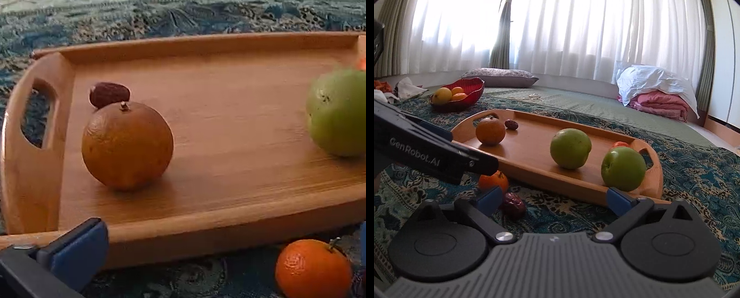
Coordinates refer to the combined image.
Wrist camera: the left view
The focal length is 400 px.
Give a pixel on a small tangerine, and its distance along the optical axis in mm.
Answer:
[314,273], 163 mm

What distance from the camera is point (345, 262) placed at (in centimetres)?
16.8

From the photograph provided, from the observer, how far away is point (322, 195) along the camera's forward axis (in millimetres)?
199

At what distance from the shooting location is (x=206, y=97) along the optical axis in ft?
1.071

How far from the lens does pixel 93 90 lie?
30.3 centimetres

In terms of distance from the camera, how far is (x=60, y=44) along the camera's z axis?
0.452m

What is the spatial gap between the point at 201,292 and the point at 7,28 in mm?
495

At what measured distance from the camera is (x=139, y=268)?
0.197 m

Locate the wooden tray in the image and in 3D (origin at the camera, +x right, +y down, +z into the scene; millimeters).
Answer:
(239, 129), at (41, -14, 288)

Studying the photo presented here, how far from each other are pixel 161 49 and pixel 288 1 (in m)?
0.324

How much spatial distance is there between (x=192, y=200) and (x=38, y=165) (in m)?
0.095

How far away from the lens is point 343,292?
164 mm

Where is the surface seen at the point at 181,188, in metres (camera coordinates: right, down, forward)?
(-0.001, 0.023, 0.237)

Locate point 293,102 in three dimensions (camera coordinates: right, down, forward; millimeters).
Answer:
(89, -38, 320)

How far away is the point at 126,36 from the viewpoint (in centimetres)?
46.5

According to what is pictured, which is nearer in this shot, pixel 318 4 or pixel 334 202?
pixel 334 202

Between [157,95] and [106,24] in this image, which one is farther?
[106,24]

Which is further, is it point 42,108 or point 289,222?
point 42,108

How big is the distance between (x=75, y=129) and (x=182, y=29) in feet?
0.834
